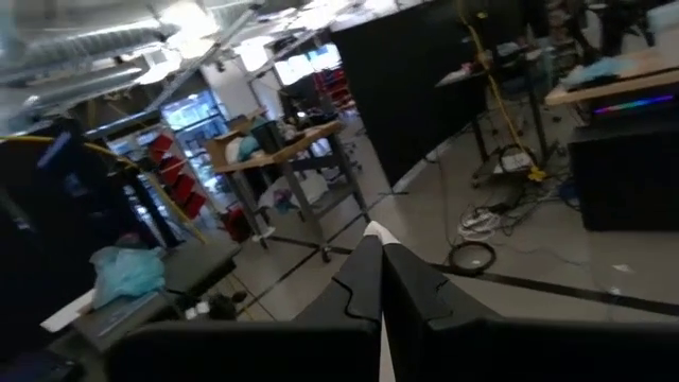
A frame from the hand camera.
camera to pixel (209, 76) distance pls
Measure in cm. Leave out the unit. 525.3
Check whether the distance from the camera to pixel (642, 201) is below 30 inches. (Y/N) N
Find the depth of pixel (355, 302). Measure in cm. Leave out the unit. 6.5
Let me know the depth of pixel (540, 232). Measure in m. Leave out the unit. 2.135
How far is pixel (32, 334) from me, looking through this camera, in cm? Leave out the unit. 122.7
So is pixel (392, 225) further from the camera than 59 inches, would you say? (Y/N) Y
